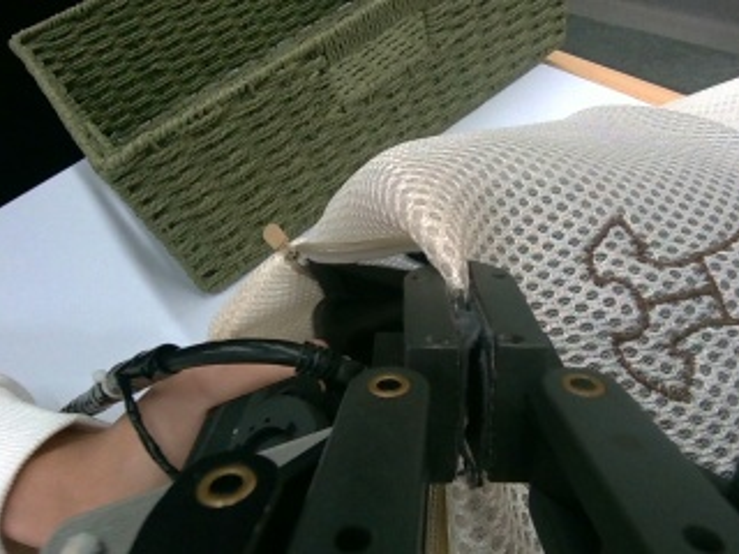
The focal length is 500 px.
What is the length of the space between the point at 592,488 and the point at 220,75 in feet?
1.840

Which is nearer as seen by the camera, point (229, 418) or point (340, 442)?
point (340, 442)

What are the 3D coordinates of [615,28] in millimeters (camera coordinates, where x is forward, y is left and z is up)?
(1477, -758, 766)

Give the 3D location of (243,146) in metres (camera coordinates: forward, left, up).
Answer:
(0.316, 0.076, 0.080)

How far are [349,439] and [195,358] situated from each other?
0.099 meters

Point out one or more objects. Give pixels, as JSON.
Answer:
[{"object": "brown stitched emblem", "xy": [733, 287]}]

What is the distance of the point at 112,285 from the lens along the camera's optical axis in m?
0.402

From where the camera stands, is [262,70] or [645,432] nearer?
[645,432]

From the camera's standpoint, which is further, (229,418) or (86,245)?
(86,245)

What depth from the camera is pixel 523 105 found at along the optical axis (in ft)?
1.314

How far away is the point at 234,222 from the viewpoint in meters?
0.342

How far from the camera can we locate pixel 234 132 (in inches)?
12.15

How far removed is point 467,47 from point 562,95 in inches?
3.66

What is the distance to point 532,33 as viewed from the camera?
391mm

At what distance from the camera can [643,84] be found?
0.383 metres

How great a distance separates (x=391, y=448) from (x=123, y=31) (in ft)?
1.725

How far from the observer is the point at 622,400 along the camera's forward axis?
0.067 metres

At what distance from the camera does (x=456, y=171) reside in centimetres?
15.9
